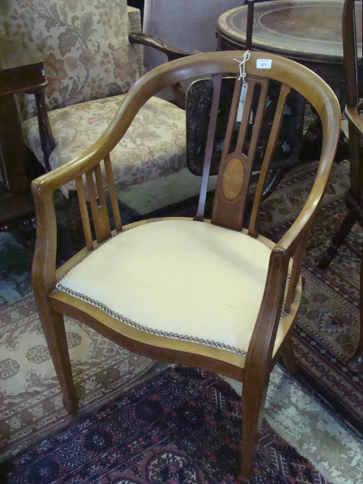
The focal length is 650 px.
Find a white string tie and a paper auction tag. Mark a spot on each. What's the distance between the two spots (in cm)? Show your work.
White string tie: pixel (242, 64), depth ≈ 149.1 cm
Paper auction tag: pixel (241, 102), depth ≈ 153.2 cm
Gap across the image ≈ 8.0 cm
Depth gap = 153.2 - 149.1 = 4.1 cm
Straight-line distance = √(gap across the image² + depth gap²) = √(8.0² + 4.1²) = 9.0 cm
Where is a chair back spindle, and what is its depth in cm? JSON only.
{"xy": [268, 158], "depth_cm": 149.4}
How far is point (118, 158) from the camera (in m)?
1.910
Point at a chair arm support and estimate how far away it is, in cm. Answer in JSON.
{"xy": [268, 312], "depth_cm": 126.2}
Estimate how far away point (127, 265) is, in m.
1.456
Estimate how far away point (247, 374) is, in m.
1.285
